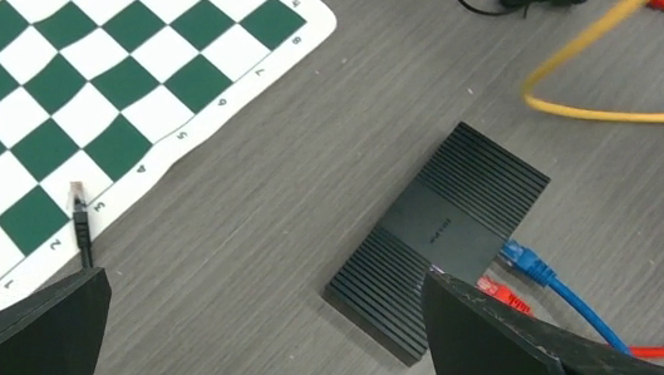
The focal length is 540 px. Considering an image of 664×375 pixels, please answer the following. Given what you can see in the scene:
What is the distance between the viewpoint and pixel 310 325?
32.3 cm

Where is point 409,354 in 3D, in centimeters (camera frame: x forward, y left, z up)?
(29.4, -4.1, -9.0)

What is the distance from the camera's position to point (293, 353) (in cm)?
31.6

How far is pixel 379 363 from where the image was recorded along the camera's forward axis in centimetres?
31.7

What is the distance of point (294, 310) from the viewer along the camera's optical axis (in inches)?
12.84

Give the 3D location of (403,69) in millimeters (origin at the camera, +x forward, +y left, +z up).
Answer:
(399, -50, 83)

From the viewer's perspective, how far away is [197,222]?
1.129 ft

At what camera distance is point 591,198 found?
0.37 m

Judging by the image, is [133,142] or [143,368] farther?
[133,142]

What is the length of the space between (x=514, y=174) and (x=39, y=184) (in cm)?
30.6

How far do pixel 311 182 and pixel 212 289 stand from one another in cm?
9.5

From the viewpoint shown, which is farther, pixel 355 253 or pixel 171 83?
pixel 171 83

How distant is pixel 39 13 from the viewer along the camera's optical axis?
0.40m

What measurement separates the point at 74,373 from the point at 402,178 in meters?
0.27

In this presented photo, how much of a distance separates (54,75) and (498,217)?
0.32 meters

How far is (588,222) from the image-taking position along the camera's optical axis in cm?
36.0

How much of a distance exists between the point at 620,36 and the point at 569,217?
5.97 inches

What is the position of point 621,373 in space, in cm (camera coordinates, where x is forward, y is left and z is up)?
(8.0, -4.1, -2.7)

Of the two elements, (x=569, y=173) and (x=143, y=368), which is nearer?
(x=143, y=368)

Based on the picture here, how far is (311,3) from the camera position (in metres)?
0.42

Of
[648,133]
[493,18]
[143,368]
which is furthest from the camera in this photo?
[493,18]

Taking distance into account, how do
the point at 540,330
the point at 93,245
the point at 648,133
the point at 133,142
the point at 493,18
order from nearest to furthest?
1. the point at 540,330
2. the point at 93,245
3. the point at 133,142
4. the point at 648,133
5. the point at 493,18

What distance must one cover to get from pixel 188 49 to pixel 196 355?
0.721ft
